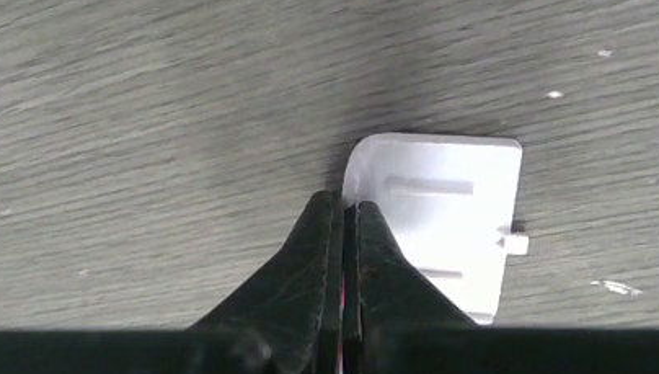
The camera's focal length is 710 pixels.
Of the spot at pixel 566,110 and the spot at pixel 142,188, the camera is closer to the spot at pixel 566,110.
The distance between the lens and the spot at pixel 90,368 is 0.034 metres.
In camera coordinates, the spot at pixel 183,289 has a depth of 0.179 metres.
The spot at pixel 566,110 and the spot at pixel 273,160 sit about 0.061 metres from each other.
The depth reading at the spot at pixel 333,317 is 0.088 metres.
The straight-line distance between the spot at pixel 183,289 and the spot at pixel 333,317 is 0.098 metres.
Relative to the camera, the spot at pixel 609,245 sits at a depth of 0.149 metres.
